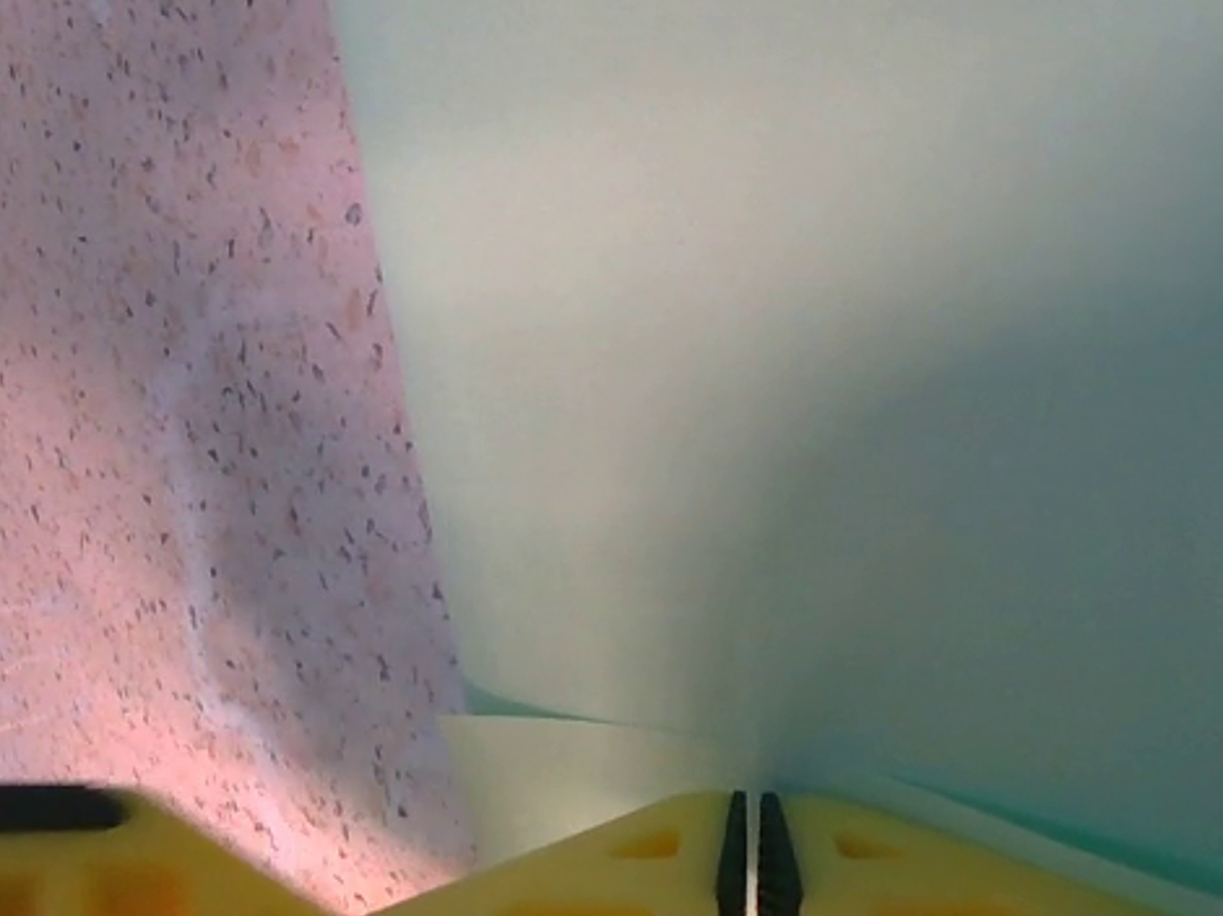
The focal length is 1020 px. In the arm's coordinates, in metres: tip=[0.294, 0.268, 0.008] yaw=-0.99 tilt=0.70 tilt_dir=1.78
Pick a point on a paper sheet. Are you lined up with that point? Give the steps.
Paper sheet: pixel (1000, 350)
Where the gripper would land if it went straight down: (771, 831)
Offset right in the image ~ 0.021 m
Offset up in the image ~ 0.046 m
Image right, in the arm's axes = (cos(yaw), sin(yaw)) = (cos(-0.99), sin(-0.99)) = (0.549, -0.836)
Image up, in the arm's axes = (-sin(yaw), cos(yaw)) = (0.836, 0.549)
Move = offset right * image right + offset up * image up = 0.021 * (0.549, -0.836) + 0.046 * (0.836, 0.549) = (0.050, 0.008) m
Target = tip + move = (0.294, 0.268) + (0.050, 0.008) = (0.344, 0.276) m
Length of the move = sqrt(0.050**2 + 0.008**2) = 0.051 m
Lined up (within 0.02 m)? 0.051 >= 0.02, so no
